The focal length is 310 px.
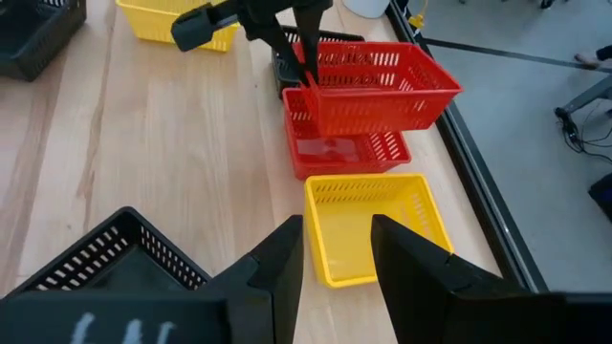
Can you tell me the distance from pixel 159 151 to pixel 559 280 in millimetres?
1967

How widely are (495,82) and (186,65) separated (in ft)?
8.164

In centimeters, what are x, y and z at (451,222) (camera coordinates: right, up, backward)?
(20.3, -6.7, -43.2)

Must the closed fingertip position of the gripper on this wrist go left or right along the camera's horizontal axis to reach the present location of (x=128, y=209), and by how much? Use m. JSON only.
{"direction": "left", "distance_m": 0.162}

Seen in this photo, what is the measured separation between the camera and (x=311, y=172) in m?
0.366

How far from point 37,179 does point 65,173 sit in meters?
0.023

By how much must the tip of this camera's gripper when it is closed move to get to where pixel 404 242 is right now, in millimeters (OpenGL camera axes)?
(15, 1, 28)

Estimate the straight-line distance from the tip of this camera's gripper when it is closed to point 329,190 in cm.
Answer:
23.9

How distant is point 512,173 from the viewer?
6.046ft

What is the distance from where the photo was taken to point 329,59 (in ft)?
1.157

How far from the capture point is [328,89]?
0.374 metres

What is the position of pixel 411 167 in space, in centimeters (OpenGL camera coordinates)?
(15.6, 1.0, -45.9)

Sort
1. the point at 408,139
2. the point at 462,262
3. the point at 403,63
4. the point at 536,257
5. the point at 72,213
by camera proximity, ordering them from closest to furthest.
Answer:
the point at 462,262 → the point at 72,213 → the point at 403,63 → the point at 408,139 → the point at 536,257

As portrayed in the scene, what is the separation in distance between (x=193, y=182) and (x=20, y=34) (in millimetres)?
284

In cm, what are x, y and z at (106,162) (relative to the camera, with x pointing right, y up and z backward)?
(-21.6, 1.2, -33.2)

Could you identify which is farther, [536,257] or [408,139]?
[536,257]

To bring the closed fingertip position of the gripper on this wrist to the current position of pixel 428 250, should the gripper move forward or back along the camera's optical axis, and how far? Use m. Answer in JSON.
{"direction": "back", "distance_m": 0.034}

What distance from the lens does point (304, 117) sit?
398 mm

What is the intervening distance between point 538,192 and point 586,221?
1.103 feet

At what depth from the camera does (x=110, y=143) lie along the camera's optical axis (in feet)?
1.126

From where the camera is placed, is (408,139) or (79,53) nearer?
(79,53)

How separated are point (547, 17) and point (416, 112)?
13.043 feet

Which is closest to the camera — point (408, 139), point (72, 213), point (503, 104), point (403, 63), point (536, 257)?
point (72, 213)

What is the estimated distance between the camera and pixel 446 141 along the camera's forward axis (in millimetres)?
501

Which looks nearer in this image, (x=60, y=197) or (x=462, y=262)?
(x=462, y=262)

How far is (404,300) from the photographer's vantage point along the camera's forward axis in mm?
78

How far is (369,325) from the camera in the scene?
1.087 feet
